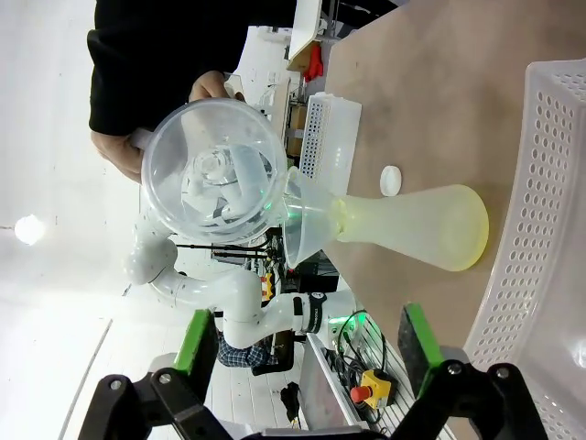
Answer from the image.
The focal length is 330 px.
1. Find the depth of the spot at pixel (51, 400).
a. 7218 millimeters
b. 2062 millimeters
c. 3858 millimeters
b
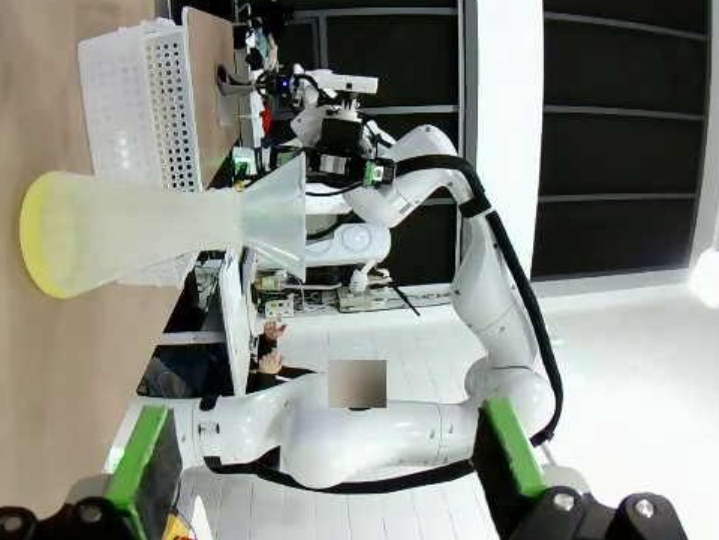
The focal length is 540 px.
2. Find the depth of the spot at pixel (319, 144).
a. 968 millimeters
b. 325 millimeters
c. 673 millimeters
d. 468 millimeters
c
